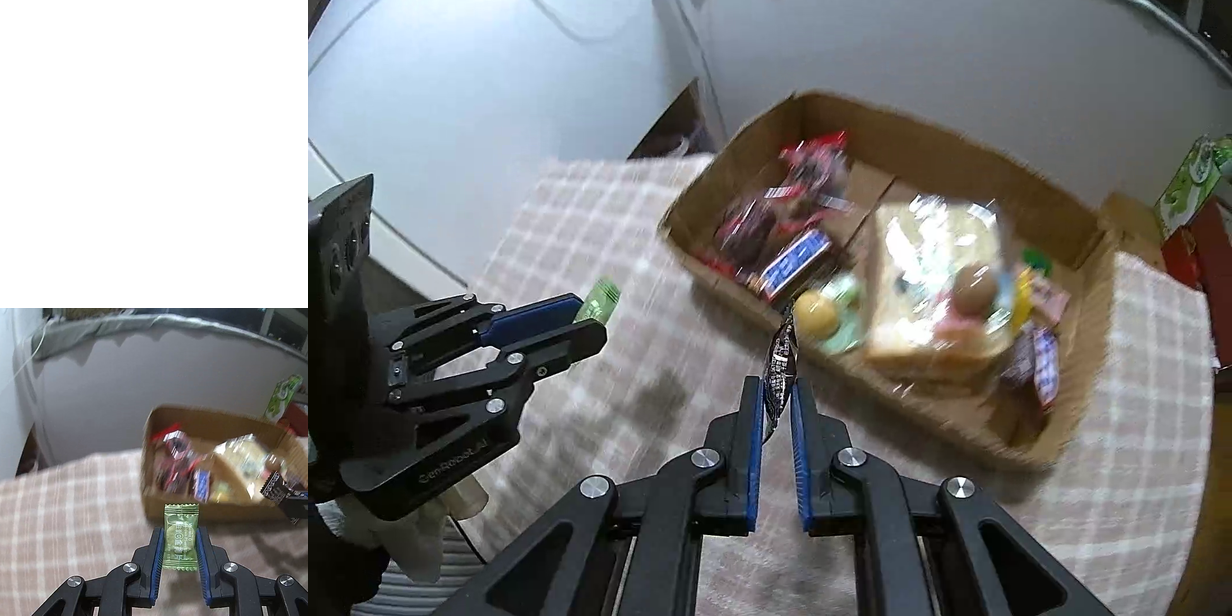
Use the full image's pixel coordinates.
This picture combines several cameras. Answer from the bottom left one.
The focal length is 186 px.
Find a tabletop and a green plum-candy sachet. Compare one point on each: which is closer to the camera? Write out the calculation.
Tabletop: pixel (48, 501), depth ≈ 21.4 cm
Green plum-candy sachet: pixel (180, 534), depth ≈ 12.1 cm
Comparison: 12.1 < 21.4
Closer to the camera: green plum-candy sachet
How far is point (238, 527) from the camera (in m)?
0.24
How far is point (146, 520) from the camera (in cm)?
22.5
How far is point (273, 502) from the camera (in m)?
0.19
